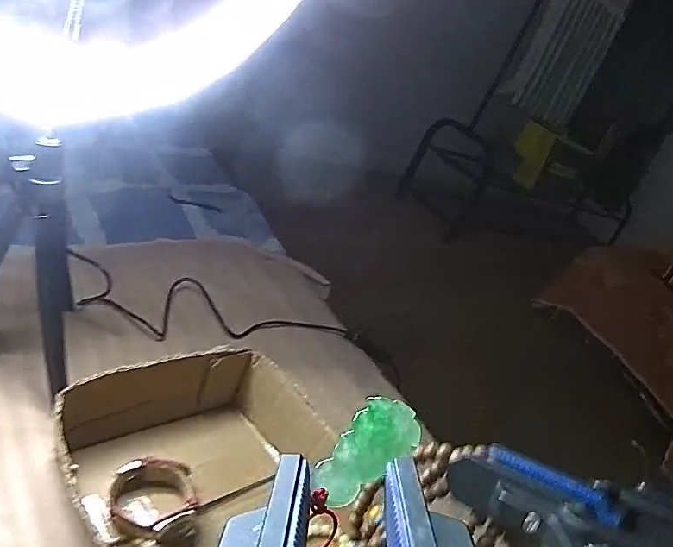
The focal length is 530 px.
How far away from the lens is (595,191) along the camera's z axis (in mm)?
2319

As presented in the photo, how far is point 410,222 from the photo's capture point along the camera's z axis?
1.908 meters

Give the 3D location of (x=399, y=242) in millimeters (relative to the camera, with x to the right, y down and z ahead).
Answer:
(205, -104, 1718)

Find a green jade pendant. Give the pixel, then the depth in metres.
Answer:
(370,445), 0.122 metres

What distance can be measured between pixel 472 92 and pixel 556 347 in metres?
1.182

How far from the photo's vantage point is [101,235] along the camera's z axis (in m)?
0.572

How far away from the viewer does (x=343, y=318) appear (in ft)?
4.069

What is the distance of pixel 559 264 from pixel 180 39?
223.8 centimetres

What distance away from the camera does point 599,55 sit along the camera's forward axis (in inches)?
73.75

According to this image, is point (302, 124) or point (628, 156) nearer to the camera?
point (302, 124)

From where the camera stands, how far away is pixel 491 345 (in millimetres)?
1408

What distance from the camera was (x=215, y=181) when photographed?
813mm

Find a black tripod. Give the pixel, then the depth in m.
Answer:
[51,279], 0.325 m

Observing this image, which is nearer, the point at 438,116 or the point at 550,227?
the point at 438,116

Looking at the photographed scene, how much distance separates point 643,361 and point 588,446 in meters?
0.399

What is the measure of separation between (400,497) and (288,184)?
1.715m

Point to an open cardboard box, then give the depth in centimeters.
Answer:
(169, 398), 37.2 centimeters

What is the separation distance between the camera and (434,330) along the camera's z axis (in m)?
1.355

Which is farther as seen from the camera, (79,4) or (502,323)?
(502,323)

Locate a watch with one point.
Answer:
(154, 496)

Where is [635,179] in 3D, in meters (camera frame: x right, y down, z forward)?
(1.433, -0.494, 2.260)
